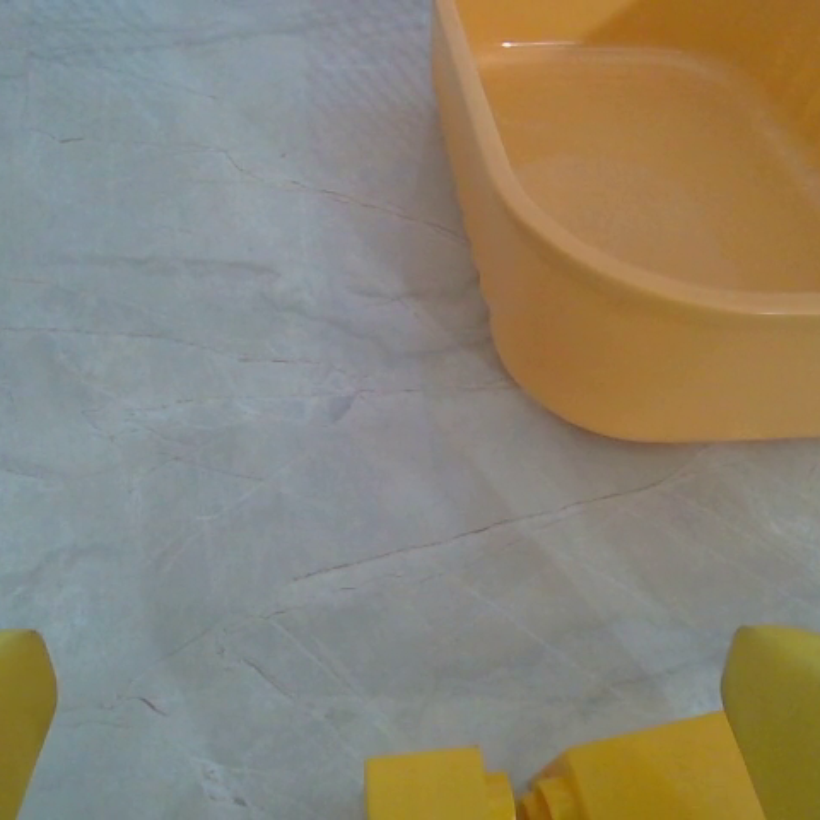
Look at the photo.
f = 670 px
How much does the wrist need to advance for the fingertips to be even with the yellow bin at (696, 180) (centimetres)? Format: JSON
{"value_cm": 20.3}
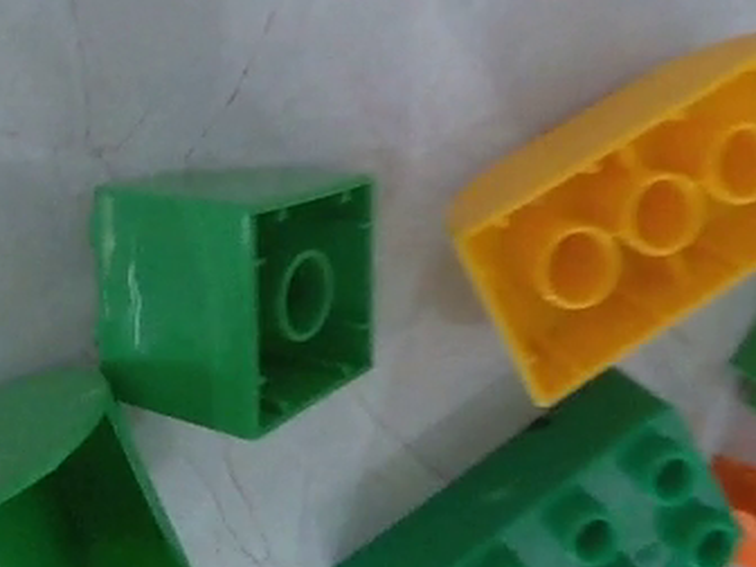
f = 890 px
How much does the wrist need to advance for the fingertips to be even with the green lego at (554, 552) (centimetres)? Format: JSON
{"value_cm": 3.3}
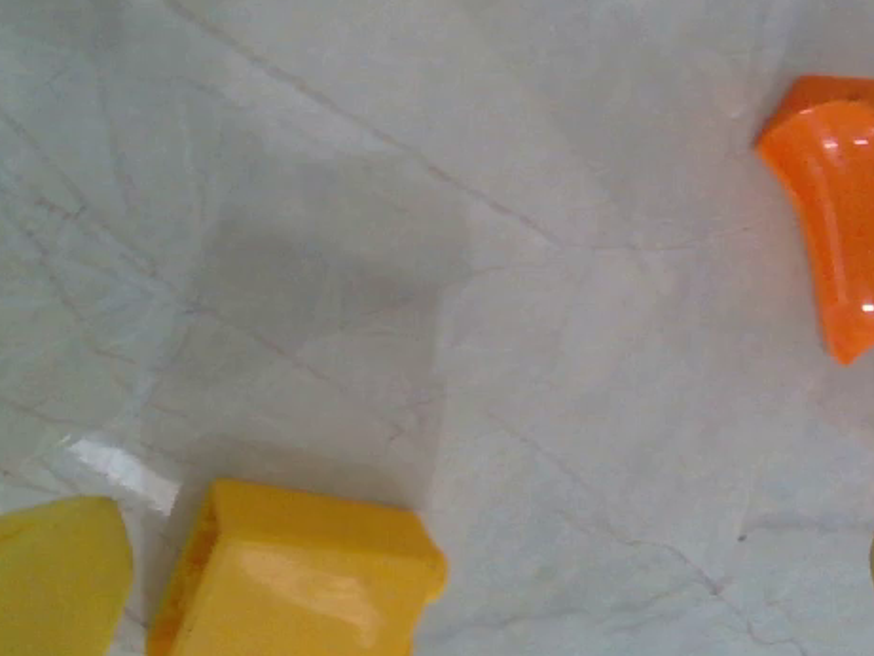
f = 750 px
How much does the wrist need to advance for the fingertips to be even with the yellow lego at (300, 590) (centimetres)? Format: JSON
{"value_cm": 1.2}
